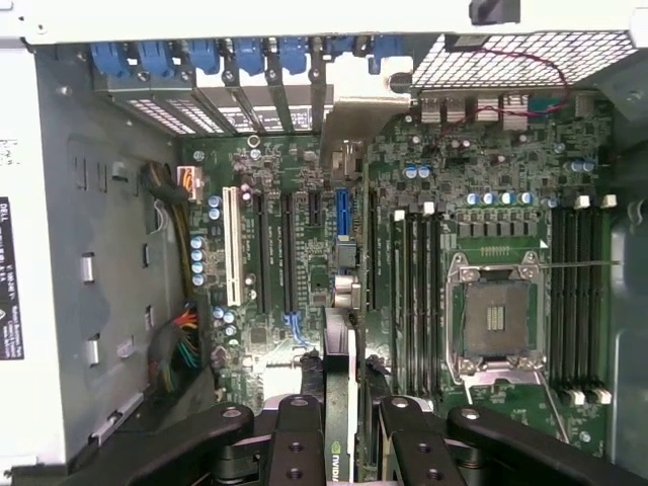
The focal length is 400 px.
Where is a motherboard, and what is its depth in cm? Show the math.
Location: (473, 223)
Endpoints: (200, 297), (607, 278)
Apparent size = √((607 − 200)² + (297 − 278)²) = 407 px
True size ≈ 31.1 cm
Distance from the camera = focal length × true size ÷ apparent size = 400 × 31.1 ÷ 407 = 30.6 cm
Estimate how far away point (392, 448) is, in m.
0.09
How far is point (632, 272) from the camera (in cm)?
28.7
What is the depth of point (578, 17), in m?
0.15
